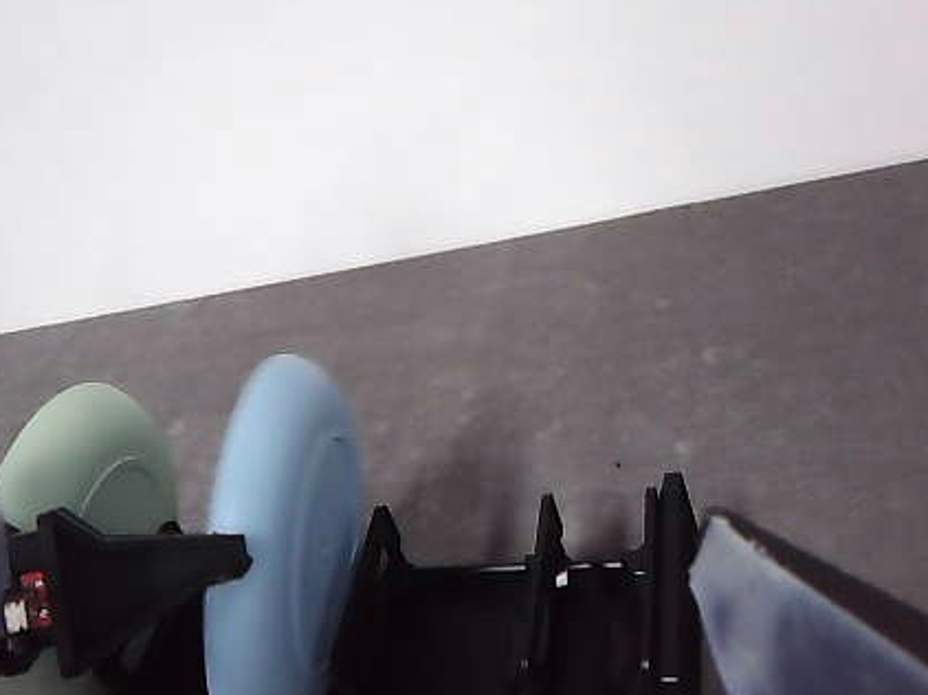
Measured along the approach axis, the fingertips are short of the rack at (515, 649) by 253 millimetres.
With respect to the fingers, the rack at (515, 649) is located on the right.
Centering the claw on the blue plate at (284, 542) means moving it 31 millimetres left and 173 millimetres down.
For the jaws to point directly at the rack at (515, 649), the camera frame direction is down.
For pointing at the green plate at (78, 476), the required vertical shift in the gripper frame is down.
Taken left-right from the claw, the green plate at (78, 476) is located 143 millimetres left.
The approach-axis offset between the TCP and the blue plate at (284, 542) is 264 millimetres.
